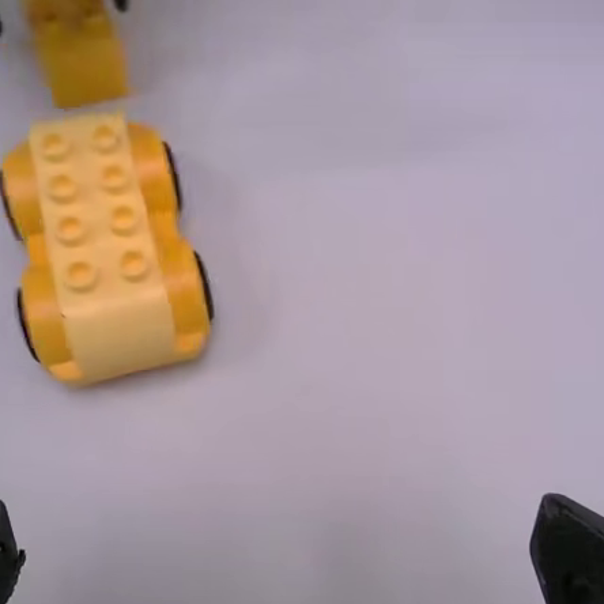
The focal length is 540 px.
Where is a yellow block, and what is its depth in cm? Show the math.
Pixel: (85, 70)
Edges: (37, 58), (119, 37)
Size in pixels = sqrt((119 - 37)**2 + (58 - 37)**2) = 85 px
Actual size ~ 3.3 cm
Depth = focal length * actual size / size in pixels = 540 * 3.3 / 85 = 21.0 cm
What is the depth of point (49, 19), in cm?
20.9
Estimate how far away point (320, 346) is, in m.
0.203
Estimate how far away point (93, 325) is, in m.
0.159
